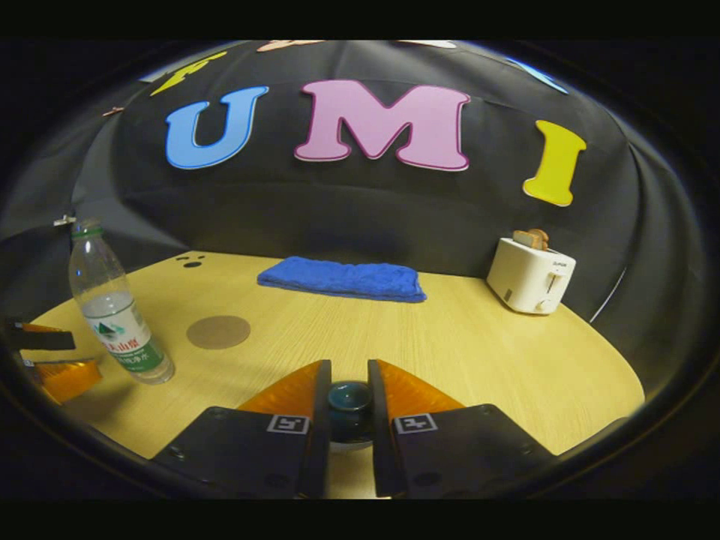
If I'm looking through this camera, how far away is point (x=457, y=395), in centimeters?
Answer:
24.1 cm.
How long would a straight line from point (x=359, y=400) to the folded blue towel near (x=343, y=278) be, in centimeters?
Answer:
44.6 cm.
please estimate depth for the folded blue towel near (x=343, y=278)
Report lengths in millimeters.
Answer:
545 mm.
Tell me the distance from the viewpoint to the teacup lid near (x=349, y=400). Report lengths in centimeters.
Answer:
10.3 cm.
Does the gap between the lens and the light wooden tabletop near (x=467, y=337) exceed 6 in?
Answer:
Yes.
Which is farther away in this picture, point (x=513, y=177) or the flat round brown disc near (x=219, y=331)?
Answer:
Point (x=513, y=177).
